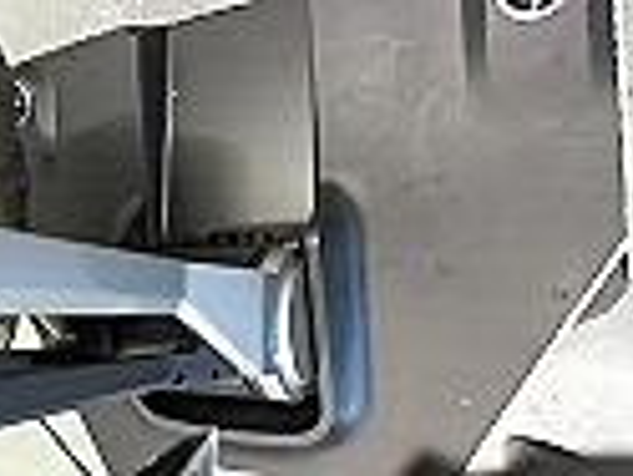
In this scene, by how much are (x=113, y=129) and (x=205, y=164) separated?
0.105 meters

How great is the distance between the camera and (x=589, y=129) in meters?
0.333

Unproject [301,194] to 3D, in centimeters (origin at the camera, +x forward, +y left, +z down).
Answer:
(42.9, 1.5, -4.1)

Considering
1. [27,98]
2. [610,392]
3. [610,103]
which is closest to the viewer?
[610,103]

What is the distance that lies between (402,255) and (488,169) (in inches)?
3.63

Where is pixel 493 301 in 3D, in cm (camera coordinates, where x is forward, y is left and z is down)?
(35.0, -13.3, 4.8)

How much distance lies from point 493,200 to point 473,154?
0.038 m

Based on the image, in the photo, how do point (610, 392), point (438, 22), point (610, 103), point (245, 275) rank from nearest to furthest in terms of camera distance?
1. point (245, 275)
2. point (610, 103)
3. point (438, 22)
4. point (610, 392)

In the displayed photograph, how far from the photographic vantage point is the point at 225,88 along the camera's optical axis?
47.7 centimetres

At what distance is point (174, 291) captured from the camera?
253 mm

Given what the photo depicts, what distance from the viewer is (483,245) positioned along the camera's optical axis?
35.4 centimetres

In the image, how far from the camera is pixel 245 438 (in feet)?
1.272

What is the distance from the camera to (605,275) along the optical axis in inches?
12.99

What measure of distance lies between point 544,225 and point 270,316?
21.0 centimetres

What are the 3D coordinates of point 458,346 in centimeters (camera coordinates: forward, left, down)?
(35.6, -10.8, 8.4)

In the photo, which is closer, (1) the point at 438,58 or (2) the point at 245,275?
(2) the point at 245,275

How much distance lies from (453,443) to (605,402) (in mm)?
378

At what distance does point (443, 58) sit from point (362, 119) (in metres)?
0.077

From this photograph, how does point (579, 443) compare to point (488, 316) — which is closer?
point (488, 316)

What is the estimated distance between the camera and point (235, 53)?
1.566ft

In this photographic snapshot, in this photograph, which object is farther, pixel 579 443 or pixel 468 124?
pixel 579 443

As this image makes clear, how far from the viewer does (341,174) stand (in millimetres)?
385

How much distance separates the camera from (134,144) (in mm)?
470
